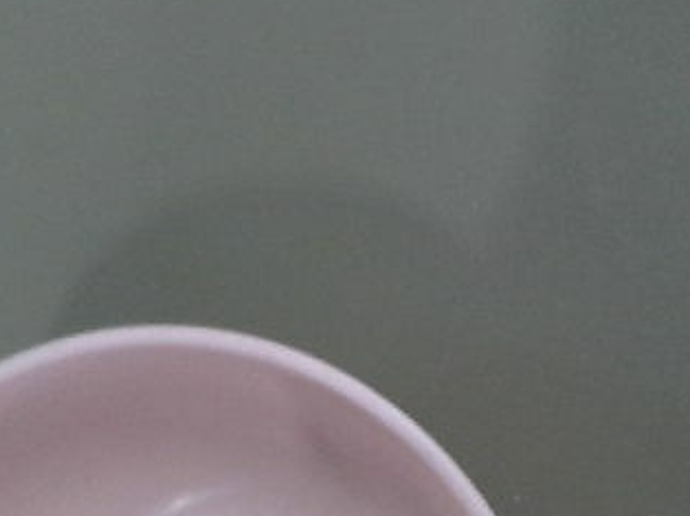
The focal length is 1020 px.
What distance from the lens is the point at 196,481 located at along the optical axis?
0.682 feet

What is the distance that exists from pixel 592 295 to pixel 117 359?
9.4 centimetres

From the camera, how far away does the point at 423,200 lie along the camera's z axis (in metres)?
0.222

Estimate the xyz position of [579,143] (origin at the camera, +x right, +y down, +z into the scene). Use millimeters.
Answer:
(49, -24, 210)

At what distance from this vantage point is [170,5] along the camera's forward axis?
247 millimetres

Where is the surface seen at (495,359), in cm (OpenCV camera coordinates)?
(3.2, 2.2, 21.5)

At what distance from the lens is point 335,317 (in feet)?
0.750

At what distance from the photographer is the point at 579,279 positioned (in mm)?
209

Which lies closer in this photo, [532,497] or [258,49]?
[532,497]

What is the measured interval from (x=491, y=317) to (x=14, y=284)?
12.0 cm

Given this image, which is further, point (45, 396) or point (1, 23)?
point (1, 23)

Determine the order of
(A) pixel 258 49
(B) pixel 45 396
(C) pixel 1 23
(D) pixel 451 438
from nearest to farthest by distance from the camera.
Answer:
(B) pixel 45 396 < (D) pixel 451 438 < (A) pixel 258 49 < (C) pixel 1 23

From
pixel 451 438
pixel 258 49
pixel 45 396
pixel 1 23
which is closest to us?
pixel 45 396

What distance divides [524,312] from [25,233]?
125 millimetres

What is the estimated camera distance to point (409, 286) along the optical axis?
0.222 meters

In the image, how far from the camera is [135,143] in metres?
0.249

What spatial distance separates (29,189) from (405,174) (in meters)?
0.096

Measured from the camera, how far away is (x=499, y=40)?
0.711 ft

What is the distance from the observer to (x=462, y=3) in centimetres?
22.0

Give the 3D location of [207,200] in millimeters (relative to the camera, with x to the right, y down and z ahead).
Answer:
(-31, -13, 241)

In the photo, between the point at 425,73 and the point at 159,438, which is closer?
the point at 159,438

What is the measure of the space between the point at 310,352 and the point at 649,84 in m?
0.094

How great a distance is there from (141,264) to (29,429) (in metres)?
0.060
